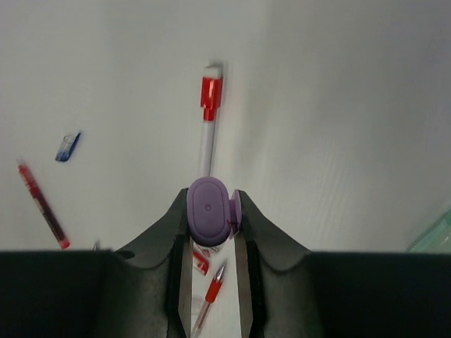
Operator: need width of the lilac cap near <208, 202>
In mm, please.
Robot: 15 millimeters.
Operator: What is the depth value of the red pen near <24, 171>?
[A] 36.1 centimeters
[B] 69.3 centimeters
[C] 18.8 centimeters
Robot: [A]
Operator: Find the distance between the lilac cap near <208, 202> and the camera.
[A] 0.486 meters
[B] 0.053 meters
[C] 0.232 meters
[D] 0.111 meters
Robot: [D]
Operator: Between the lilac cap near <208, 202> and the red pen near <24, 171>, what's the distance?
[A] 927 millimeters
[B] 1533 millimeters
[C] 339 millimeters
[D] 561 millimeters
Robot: [C]
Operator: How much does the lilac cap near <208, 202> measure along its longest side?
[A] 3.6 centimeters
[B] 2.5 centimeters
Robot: [B]
